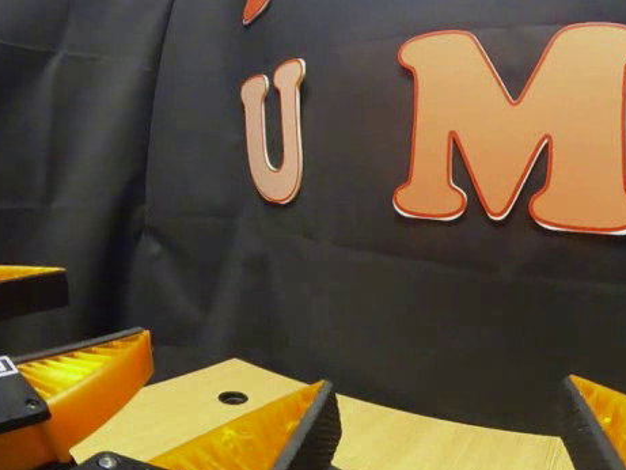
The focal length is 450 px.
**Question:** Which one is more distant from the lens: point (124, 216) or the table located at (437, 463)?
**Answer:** Of point (124, 216) and the table located at (437, 463), the camera is farther from point (124, 216).

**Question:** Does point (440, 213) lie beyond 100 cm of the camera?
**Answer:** No.

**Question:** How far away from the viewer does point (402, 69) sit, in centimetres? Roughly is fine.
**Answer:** Seen from the camera, point (402, 69) lies at a depth of 63 cm.

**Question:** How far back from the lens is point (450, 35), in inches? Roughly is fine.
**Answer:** The depth of point (450, 35) is 22 in.

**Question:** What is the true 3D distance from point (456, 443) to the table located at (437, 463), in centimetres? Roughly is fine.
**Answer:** The Euclidean distance from point (456, 443) to the table located at (437, 463) measures 7 cm.

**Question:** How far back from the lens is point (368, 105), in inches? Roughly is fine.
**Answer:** In this image, the depth of point (368, 105) is roughly 27 in.

